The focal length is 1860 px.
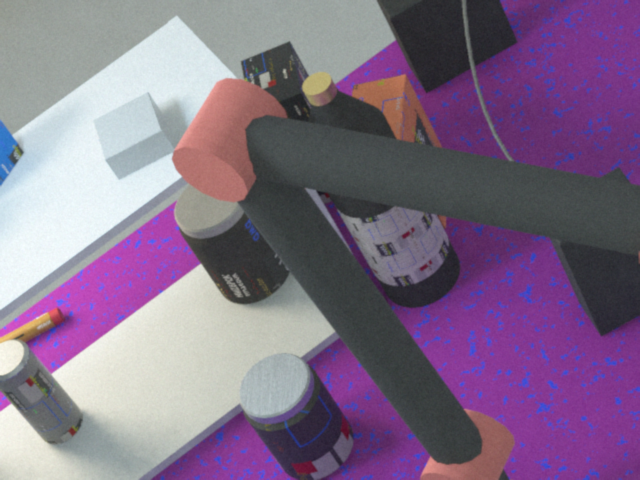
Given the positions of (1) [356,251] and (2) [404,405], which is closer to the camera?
(2) [404,405]

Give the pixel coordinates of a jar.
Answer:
(295,416)

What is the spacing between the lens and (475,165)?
51.89 inches

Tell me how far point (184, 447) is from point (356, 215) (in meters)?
0.32

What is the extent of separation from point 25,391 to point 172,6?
84.18 inches

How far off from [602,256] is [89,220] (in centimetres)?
49.7

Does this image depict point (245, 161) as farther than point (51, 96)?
No

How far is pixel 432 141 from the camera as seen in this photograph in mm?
2057

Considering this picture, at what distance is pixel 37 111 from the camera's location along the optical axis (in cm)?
395.5

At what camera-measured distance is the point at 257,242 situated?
2014 mm

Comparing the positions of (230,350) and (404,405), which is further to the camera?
(230,350)

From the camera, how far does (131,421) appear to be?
2.03 meters

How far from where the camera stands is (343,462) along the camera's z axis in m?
1.89

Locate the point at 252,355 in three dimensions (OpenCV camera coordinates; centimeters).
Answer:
(-7.3, 12.6, 202.5)

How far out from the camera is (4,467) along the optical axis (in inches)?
81.08

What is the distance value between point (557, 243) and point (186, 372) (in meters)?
0.48

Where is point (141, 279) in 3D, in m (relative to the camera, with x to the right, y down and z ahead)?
(-0.209, 0.046, 2.181)

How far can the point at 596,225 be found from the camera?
128.4 cm
